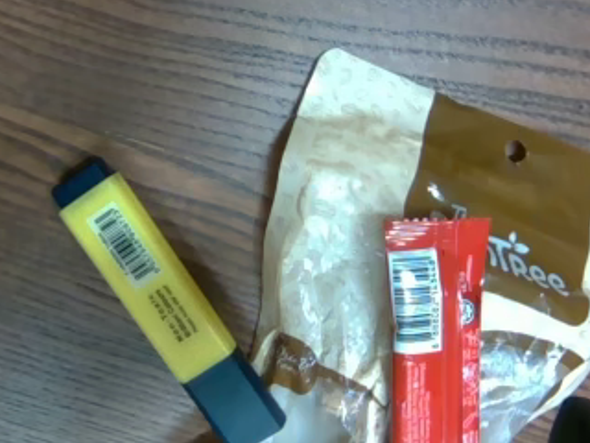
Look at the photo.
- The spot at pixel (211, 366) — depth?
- Maybe 21 cm.
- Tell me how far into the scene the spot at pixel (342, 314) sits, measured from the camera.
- The spot at pixel (342, 314) sits about 21 cm away.
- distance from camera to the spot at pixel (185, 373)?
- I'd say 21 cm.
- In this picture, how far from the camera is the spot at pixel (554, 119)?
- That's 24 cm.
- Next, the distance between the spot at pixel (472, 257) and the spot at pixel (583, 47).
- roughly 9 cm
